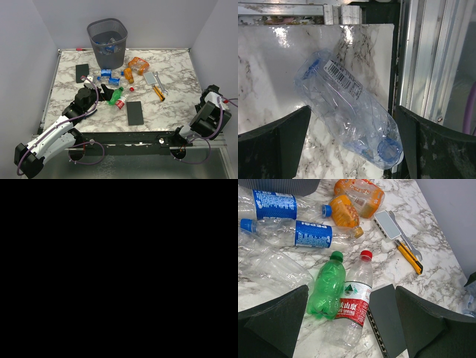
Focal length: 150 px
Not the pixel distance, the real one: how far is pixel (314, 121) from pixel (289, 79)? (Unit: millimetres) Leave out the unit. 58
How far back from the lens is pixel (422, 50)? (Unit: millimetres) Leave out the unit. 183
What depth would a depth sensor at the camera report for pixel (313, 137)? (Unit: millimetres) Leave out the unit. 184
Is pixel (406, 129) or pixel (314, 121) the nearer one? pixel (406, 129)
